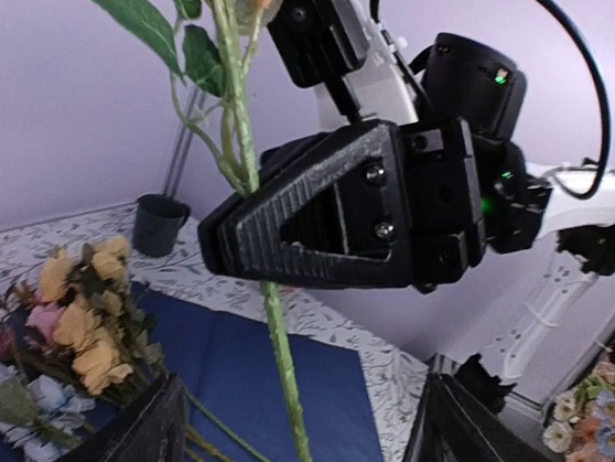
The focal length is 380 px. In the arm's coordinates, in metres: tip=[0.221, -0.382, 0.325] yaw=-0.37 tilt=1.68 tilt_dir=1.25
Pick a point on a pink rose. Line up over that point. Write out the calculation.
Pink rose: at (45, 315)
Where the gripper would land: below the picture
Offset right in the picture ≈ -0.214 m
Offset up in the picture ≈ 0.215 m
Picture right, in the arm's axes = (cos(yaw), sin(yaw)) = (cos(-0.37), sin(-0.37)) = (0.932, -0.362)
Picture up, in the arm's axes = (-sin(yaw), cos(yaw)) = (0.362, 0.932)
Move = offset right * picture right + offset up * picture up = -0.214 * (0.932, -0.362) + 0.215 * (0.362, 0.932) = (-0.122, 0.278) m
Target = tip + move = (0.221, -0.382) + (-0.122, 0.278) = (0.099, -0.104) m
Distance to move = sqrt((-0.122)^2 + 0.278^2) = 0.304 m
Already lined up (within 0.02 m)? 0.304 >= 0.02, so no
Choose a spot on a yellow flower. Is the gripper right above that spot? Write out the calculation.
Yellow flower: at (57, 268)
Where the gripper would land: below the picture
Offset right in the picture ≈ -0.228 m
Offset up in the picture ≈ 0.262 m
Picture right, in the arm's axes = (cos(yaw), sin(yaw)) = (cos(-0.37), sin(-0.37)) = (0.932, -0.362)
Picture up, in the arm's axes = (-sin(yaw), cos(yaw)) = (0.362, 0.932)
Move = offset right * picture right + offset up * picture up = -0.228 * (0.932, -0.362) + 0.262 * (0.362, 0.932) = (-0.118, 0.327) m
Target = tip + move = (0.221, -0.382) + (-0.118, 0.327) = (0.103, -0.055) m
Distance to move = sqrt((-0.118)^2 + 0.327^2) = 0.348 m
Lined up (within 0.02 m)? 0.348 >= 0.02, so no
